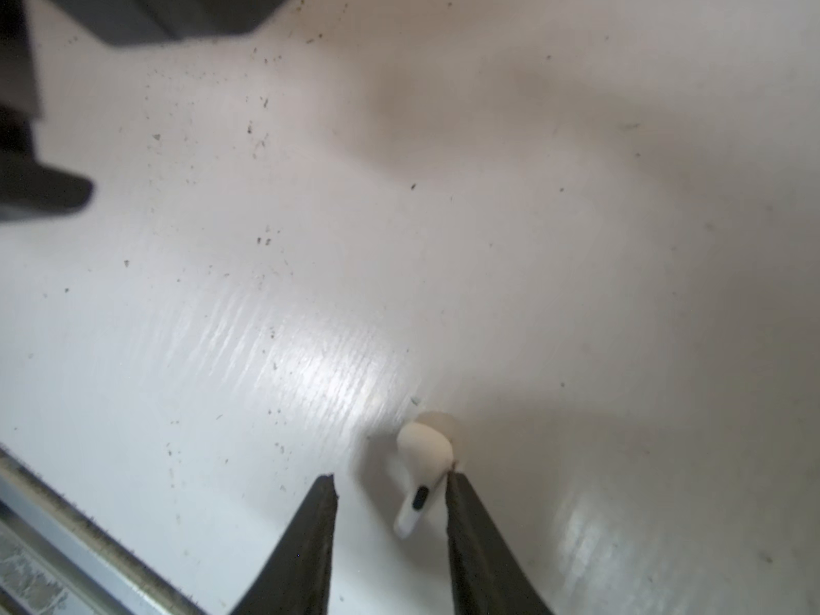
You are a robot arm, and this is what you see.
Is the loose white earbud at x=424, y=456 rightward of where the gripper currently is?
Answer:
Yes.
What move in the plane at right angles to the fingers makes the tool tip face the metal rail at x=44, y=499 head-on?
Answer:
Left: 13.6 centimeters and down: 4.0 centimeters.
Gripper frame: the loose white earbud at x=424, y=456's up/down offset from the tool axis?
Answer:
Up: 0.4 centimeters.
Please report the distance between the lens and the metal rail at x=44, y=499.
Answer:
13.7 centimeters.
